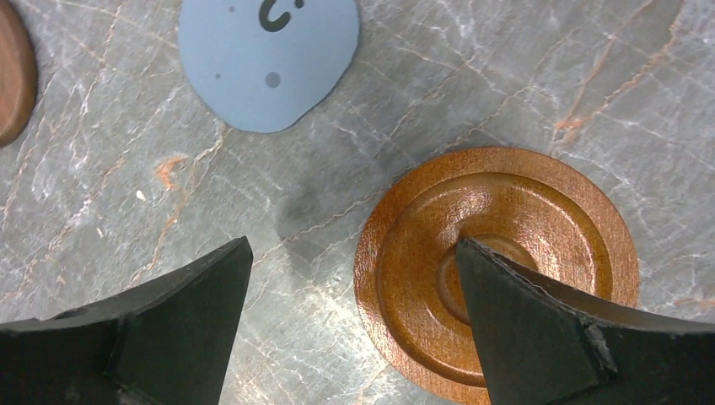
What's the z-distance of the point at 640,190 from the camera, in cm? -> 14
What's the z-distance of the grey-blue coaster at 268,59 from the camera, in cm? -> 16
What's the z-distance of the point at 638,88 from the camera, in cm? -> 14
What's the z-distance of the point at 252,126 from the camera, in cm? -> 16
What's the z-distance of the point at 77,35 from the camera, in cm? -> 18
What's the z-distance of the point at 540,261 from the camera, in cm? -> 15
Of the point at 626,386 and the point at 512,215, which has the smaller depth? -> point at 626,386
